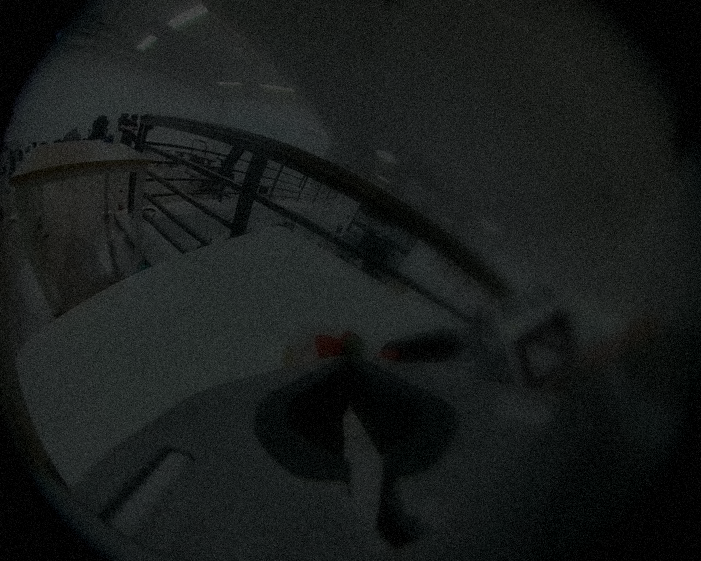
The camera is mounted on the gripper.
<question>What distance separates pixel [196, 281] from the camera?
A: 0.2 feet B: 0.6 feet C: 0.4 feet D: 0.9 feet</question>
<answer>B</answer>
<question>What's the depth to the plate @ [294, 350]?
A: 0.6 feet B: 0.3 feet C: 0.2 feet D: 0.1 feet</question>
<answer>A</answer>
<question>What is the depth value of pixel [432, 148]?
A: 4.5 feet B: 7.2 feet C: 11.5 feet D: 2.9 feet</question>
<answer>C</answer>
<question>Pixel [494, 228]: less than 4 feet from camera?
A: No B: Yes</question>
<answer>A</answer>
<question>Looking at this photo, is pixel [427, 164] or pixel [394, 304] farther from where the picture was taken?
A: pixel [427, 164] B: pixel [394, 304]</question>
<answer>A</answer>
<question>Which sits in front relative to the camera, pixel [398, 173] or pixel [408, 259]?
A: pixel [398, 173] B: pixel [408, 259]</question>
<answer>A</answer>
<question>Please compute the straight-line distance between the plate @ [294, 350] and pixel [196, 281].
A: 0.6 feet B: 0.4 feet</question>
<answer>A</answer>
